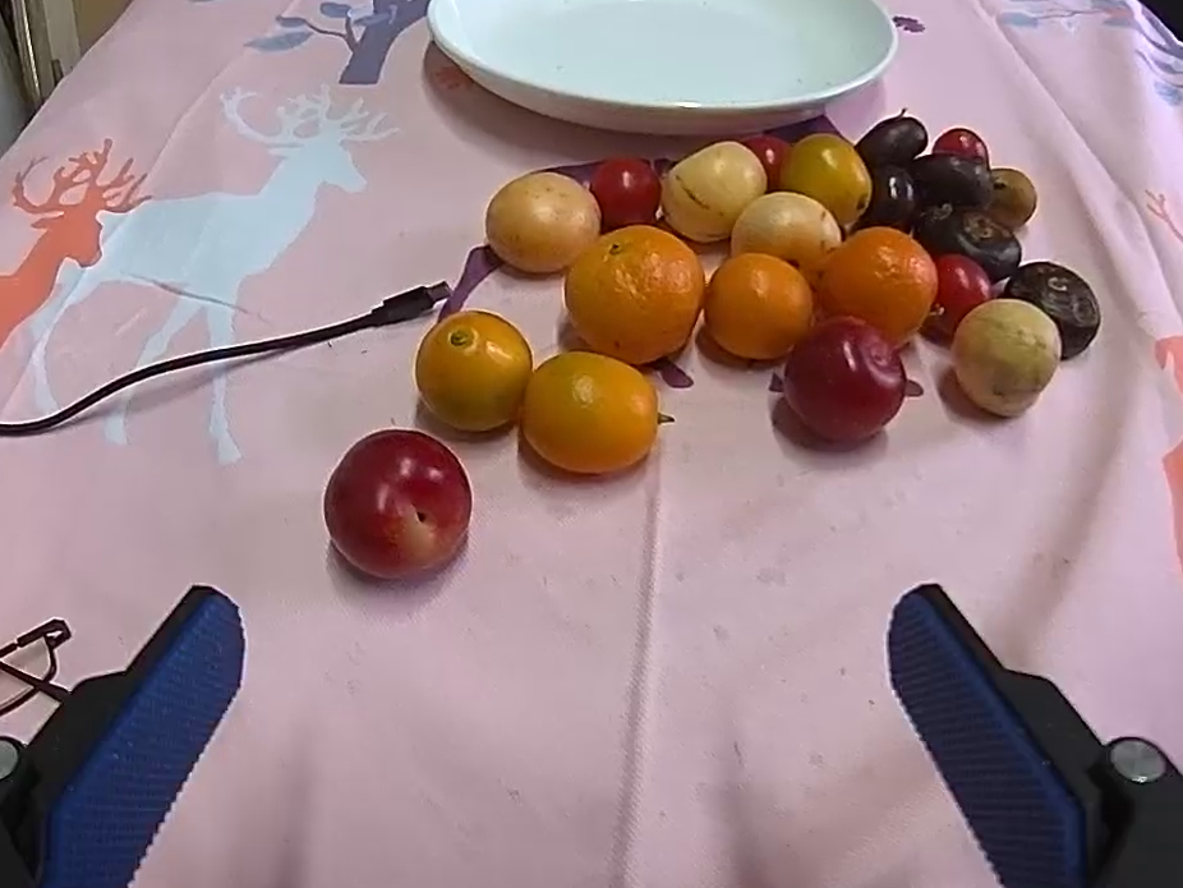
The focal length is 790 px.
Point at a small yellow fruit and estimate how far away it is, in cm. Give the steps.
Position in the image: (713, 183)
Edges: (678, 162), (741, 213)
Apparent size = √((741 − 678)² + (213 − 162)²) = 81 px
Actual size ≈ 3.1 cm
Distance = focal length × actual size / apparent size = 790 × 3.1 / 81 = 30.2 cm
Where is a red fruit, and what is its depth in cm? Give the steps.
Position in the image: (400, 501)
Edges: (379, 431), (414, 573)
Apparent size = √((414 − 379)² + (573 − 431)²) = 146 px
Actual size ≈ 4.0 cm
Distance = focal length × actual size / apparent size = 790 × 4.0 / 146 = 21.6 cm
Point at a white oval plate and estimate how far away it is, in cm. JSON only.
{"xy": [621, 27], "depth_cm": 43.5}
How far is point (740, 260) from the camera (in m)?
0.263
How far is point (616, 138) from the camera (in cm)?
36.7
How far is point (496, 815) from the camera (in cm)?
17.6
